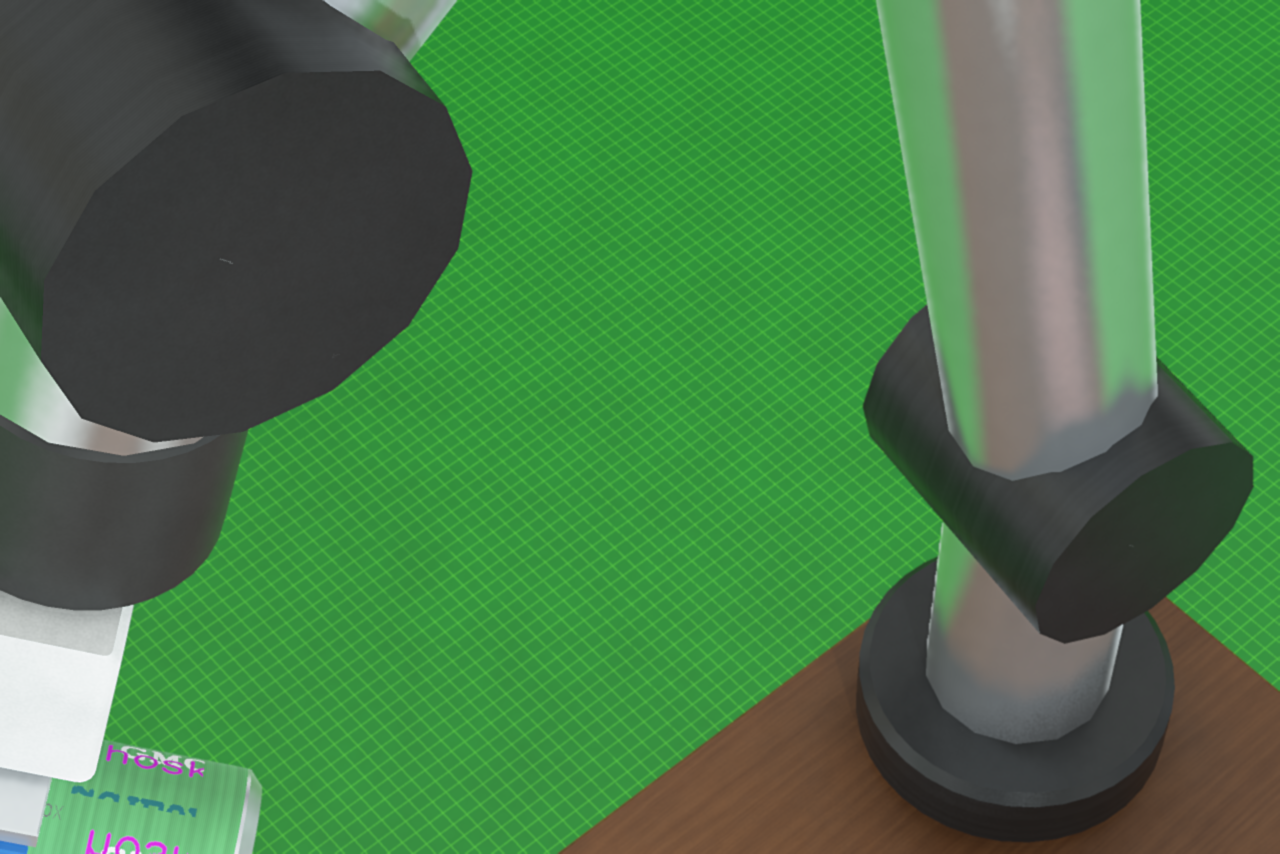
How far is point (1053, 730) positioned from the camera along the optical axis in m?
1.040

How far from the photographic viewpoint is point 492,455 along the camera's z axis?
2.133 metres

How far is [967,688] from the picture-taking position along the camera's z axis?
40.61 inches

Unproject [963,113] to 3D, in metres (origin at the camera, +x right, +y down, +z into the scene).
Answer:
(0.089, -0.087, 0.745)

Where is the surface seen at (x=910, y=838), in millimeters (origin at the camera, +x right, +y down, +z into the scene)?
(106, 162, 1059)

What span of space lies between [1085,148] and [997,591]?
0.830ft

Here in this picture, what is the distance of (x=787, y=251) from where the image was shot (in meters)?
2.263

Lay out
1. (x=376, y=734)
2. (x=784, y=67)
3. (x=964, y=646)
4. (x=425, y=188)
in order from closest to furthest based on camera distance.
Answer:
(x=425, y=188) → (x=964, y=646) → (x=376, y=734) → (x=784, y=67)

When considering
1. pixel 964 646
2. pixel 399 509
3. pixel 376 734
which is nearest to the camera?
pixel 964 646

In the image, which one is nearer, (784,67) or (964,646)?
(964,646)

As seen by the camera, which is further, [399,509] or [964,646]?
[399,509]

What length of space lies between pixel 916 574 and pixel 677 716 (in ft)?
2.960

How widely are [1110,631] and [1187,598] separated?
106.3 cm

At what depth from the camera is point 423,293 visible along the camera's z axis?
1.862ft

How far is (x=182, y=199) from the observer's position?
1.670 feet

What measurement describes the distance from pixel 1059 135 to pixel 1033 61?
3.5 centimetres

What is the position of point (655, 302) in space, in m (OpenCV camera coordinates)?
(0.013, -0.103, 2.229)

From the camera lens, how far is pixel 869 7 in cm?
244.5

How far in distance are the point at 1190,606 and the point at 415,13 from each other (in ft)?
5.173

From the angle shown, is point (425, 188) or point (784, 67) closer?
point (425, 188)

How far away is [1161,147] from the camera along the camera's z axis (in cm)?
233.1

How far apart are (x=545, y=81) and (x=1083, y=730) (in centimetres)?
143.2

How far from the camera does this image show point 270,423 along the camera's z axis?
215.6 centimetres
